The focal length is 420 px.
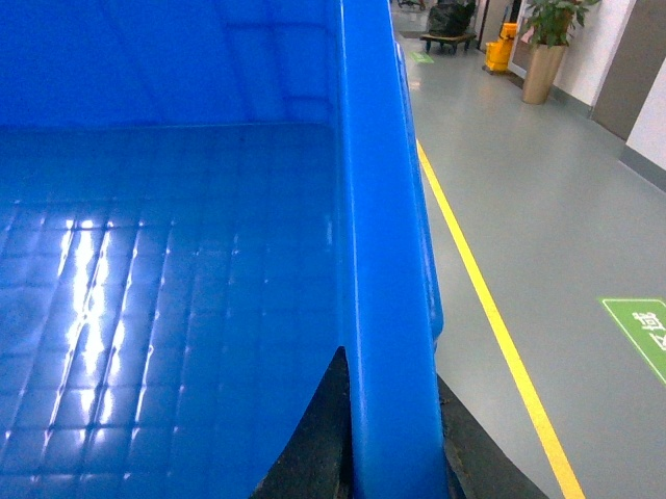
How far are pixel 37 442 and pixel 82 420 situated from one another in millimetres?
23

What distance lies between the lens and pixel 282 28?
0.261 m

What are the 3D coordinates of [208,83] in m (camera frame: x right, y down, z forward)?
(-0.085, -0.112, 0.269)

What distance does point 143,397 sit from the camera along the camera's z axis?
226 millimetres

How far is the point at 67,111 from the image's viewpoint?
308 millimetres

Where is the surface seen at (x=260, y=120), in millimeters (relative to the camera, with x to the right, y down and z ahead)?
(-56, -97, 295)

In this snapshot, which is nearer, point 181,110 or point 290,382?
point 290,382

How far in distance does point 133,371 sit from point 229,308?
62 millimetres

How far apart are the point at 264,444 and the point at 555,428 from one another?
1364 mm

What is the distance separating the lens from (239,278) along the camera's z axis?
0.256 meters

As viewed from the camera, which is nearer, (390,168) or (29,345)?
(390,168)

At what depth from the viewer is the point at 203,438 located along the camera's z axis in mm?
216

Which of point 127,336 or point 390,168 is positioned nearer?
point 390,168

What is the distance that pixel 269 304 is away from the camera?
9.76 inches

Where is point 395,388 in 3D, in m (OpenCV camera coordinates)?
(0.010, 0.023, 0.074)

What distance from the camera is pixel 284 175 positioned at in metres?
0.285

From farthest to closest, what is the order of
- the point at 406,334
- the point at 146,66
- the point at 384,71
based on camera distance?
the point at 146,66 > the point at 384,71 > the point at 406,334

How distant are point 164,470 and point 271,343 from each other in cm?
8.1

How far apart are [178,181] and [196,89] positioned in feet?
0.202

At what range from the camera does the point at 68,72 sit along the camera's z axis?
0.938 ft

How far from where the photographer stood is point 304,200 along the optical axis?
27.9 centimetres

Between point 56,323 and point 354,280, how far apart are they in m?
0.240

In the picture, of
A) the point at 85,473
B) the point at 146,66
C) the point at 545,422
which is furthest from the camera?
the point at 545,422
